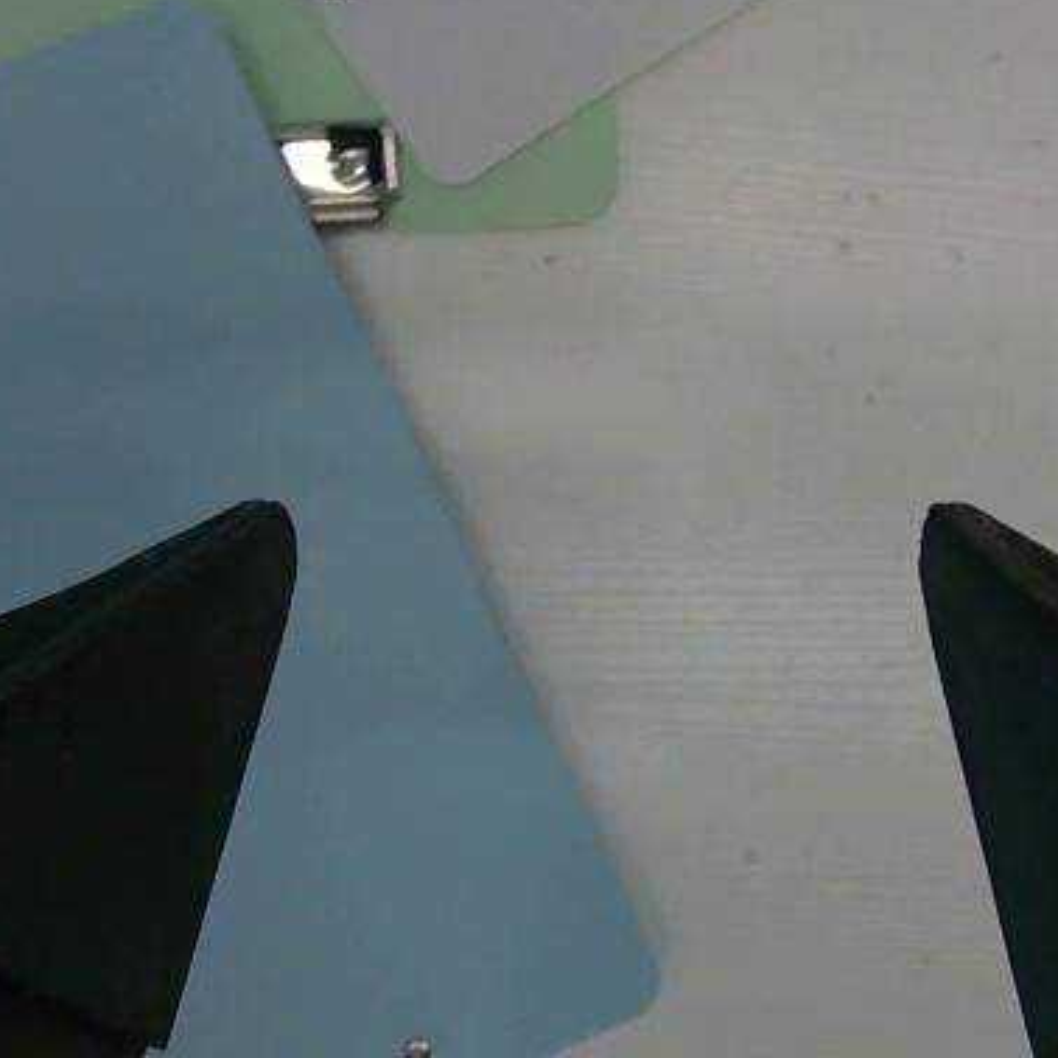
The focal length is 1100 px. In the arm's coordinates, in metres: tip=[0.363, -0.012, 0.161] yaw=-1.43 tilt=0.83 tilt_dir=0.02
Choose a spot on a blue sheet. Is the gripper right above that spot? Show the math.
Blue sheet: at (51, 527)
Spot straight below the gripper: (553, 423)
Offset right in the picture ≈ -0.135 m
Offset up in the picture ≈ -0.026 m
Picture right, in the arm's axes = (cos(yaw), sin(yaw)) = (cos(-1.43), sin(-1.43)) = (0.140, -0.990)
Picture up, in the arm's axes = (-sin(yaw), cos(yaw)) = (0.990, 0.140)
Move = offset right · picture right + offset up · picture up = -0.135 · (0.140, -0.990) + (-0.026) · (0.990, 0.140) = (-0.045, 0.130) m
Goal = tip + move = (0.363, -0.012) + (-0.045, 0.130) = (0.318, 0.118) m
Distance to move = √((-0.045)² + 0.130²) = 0.138 m
Lined up (within 0.02 m)? 0.138 ≥ 0.02, so no
